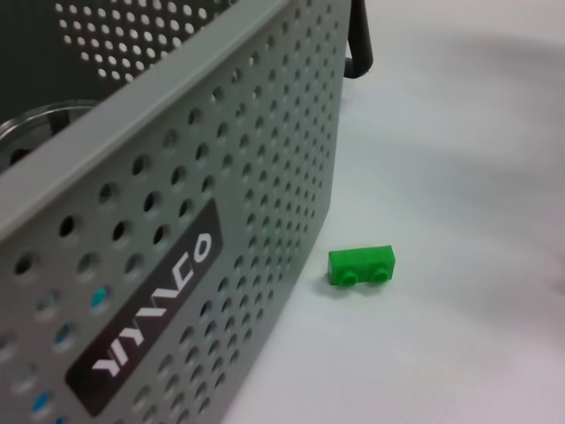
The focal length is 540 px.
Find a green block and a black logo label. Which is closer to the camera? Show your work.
Green block: pixel (369, 265), depth ~ 26.1 cm
Black logo label: pixel (109, 361), depth ~ 12.3 cm
Comparison: 12.3 < 26.1
Closer: black logo label
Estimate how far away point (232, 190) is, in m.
0.155
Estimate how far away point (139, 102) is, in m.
0.100
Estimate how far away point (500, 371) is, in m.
0.233
